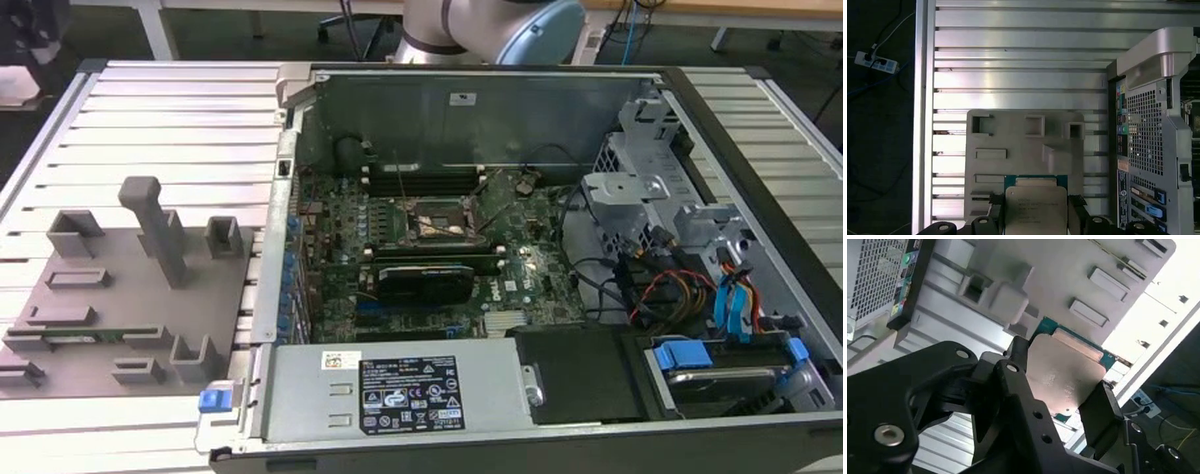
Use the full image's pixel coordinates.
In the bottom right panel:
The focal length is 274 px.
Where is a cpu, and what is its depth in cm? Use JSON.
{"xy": [1065, 373], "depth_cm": 14.3}
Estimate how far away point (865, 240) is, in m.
0.22
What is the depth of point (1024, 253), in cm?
34.6
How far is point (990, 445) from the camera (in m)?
0.09
